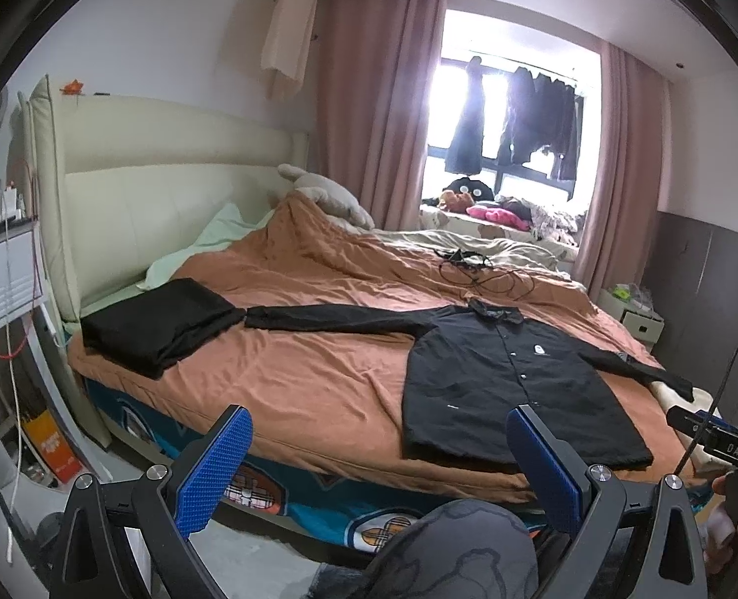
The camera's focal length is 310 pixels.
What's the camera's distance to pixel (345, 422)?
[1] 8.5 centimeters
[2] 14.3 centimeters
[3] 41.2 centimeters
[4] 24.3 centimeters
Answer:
3
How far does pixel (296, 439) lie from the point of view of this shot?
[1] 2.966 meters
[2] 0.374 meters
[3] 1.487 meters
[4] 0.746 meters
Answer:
2
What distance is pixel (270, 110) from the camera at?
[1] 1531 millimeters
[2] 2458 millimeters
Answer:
1
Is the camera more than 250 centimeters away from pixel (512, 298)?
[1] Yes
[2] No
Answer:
2
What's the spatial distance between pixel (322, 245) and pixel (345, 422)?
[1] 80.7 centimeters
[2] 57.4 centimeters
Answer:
1
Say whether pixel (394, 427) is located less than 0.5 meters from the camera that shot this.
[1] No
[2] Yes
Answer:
2
